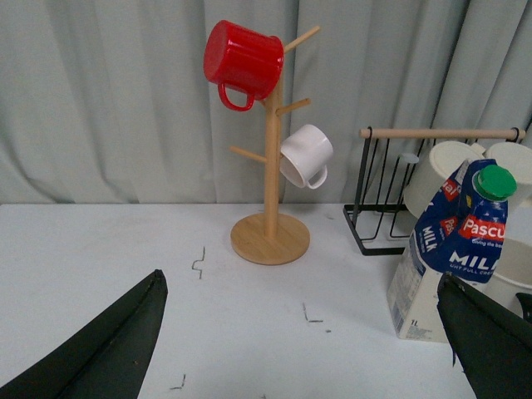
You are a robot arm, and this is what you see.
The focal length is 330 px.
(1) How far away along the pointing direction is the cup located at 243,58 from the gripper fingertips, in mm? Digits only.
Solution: 301
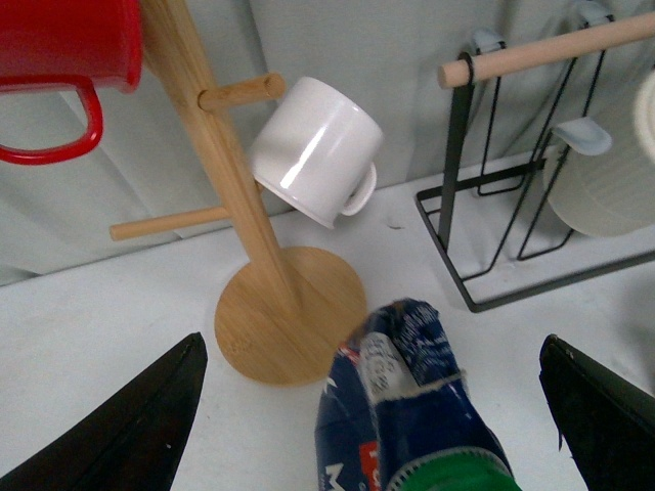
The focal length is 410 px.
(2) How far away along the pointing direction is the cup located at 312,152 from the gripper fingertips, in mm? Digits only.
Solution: 144
